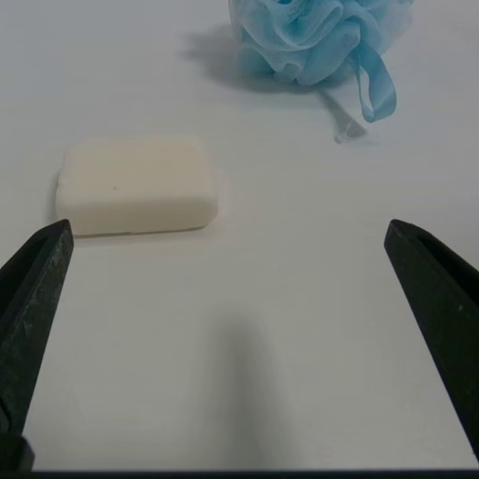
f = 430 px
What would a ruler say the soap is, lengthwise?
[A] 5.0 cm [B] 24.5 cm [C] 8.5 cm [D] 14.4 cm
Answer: C
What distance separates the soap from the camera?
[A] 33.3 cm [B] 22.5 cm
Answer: B
